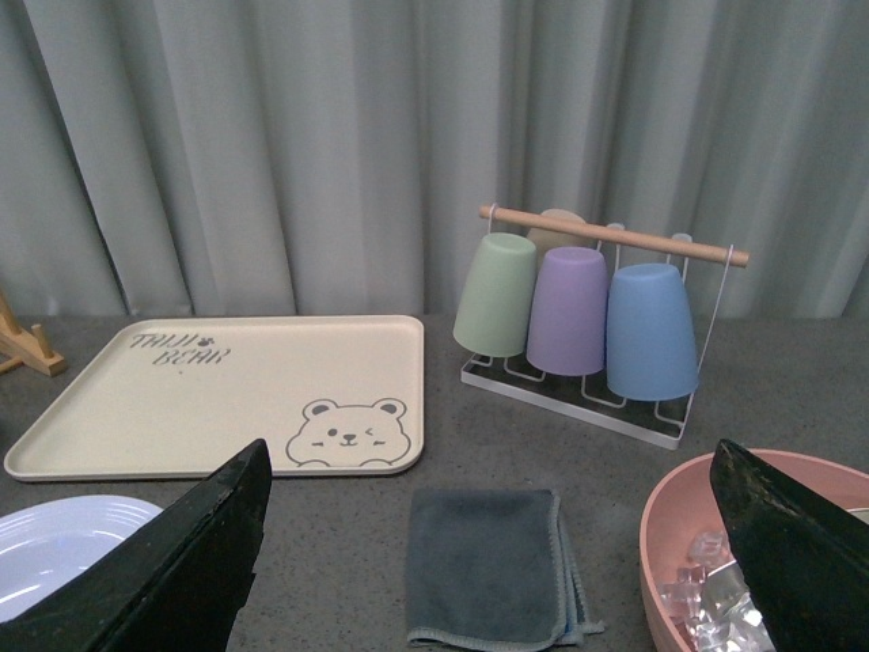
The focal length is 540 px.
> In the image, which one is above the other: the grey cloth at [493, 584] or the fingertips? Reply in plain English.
The fingertips appear above the grey cloth at [493, 584] in the image.
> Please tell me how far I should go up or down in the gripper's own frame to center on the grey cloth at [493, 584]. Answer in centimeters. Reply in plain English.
The up/down offset of the grey cloth at [493, 584] from the tool axis, in gripper coordinates, is 27.1 centimeters down.
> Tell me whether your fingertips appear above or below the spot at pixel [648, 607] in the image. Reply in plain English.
In the image, the fingertips are above the spot at pixel [648, 607].
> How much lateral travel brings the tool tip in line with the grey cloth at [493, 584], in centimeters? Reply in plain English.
The horizontal offset in the image from the tool tip to the grey cloth is 3.2 centimeters to the right.
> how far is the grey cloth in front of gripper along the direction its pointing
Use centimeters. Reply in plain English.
The axial distance from the jaws to the grey cloth is 16.2 centimeters.
